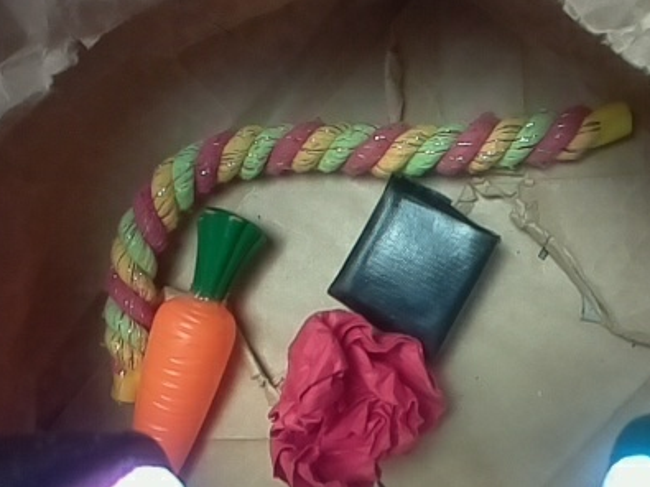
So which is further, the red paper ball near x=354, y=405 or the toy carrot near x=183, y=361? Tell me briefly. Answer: My answer is the toy carrot.
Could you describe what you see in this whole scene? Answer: Several objects lie on creased brown paper with raised, crumpled sides. There is a twisted multicoloured rope-like item, an orange toy carrot with a green top, a dark folded wallet-like object and a crumpled ball of red paper. Two dark shapes with bright glowing spots show at the bottom corners.
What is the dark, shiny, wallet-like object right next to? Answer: It is right next to the crumpled red paper, which is just below it.
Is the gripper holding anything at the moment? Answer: No, nothing appears to be gripped.
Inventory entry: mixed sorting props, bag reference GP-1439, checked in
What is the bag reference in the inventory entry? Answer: GP-1439
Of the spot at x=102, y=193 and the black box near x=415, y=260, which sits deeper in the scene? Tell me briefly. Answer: Looks like the spot at x=102, y=193.
